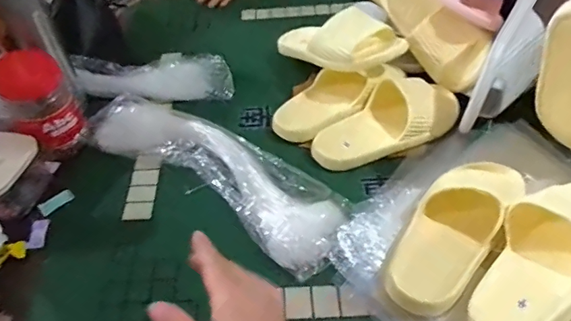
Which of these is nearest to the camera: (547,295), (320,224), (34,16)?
(547,295)

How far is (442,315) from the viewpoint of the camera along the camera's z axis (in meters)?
0.471

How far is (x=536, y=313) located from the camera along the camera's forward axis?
43.0 cm

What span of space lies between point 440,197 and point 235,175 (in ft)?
0.843

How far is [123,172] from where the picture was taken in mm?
663

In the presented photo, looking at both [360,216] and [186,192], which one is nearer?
[360,216]

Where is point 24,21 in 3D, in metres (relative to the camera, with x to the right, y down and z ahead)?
(-0.376, -0.198, 0.663)

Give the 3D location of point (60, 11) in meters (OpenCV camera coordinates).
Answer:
(-0.464, -0.306, 0.952)

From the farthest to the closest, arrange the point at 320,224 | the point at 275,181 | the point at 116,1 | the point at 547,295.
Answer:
the point at 116,1 > the point at 275,181 > the point at 320,224 > the point at 547,295

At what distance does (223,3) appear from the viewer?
100.9 centimetres

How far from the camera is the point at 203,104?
2.493ft

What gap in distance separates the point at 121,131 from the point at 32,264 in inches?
9.02

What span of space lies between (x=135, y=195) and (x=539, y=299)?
49.9 cm

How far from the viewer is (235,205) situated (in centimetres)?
59.2

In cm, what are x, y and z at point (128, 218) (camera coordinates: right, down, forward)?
(-21.0, 7.8, 60.0)

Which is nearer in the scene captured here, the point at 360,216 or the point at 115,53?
the point at 360,216

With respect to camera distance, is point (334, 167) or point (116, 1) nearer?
point (334, 167)

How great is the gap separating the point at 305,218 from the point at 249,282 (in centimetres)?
23.9

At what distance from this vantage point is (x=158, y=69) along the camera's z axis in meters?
0.804

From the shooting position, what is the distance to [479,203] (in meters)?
0.520

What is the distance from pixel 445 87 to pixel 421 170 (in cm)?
18.1

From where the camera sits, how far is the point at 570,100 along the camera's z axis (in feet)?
1.794

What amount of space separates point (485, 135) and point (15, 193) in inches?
26.25
